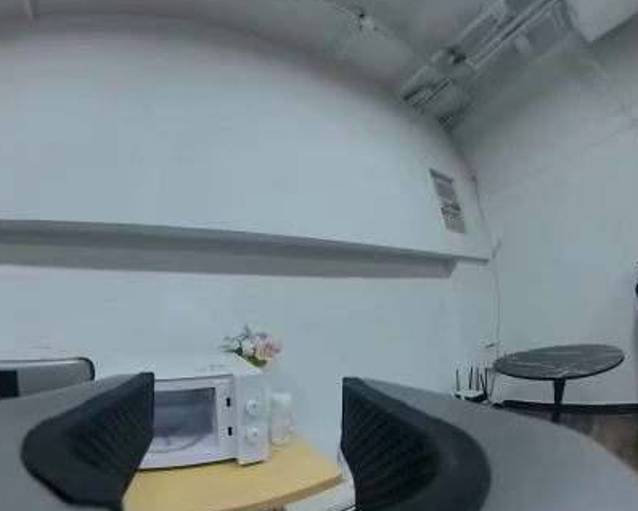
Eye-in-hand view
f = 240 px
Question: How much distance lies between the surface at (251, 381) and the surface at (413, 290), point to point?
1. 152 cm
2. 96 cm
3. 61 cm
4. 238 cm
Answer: 1

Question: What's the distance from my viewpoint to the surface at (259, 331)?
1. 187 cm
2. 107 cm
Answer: 2

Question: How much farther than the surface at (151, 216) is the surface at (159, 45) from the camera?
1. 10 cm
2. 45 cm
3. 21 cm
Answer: 3

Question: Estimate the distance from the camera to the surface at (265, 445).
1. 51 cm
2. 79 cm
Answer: 1

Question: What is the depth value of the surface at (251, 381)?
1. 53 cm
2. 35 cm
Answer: 1

